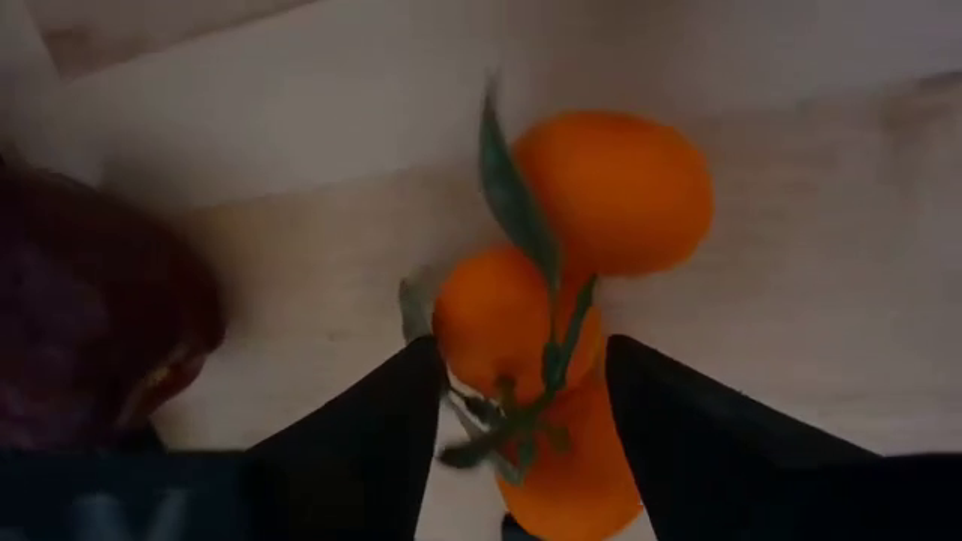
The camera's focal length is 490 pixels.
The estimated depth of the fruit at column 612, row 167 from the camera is 8.9 centimetres.
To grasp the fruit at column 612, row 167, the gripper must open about 3.1 centimetres.
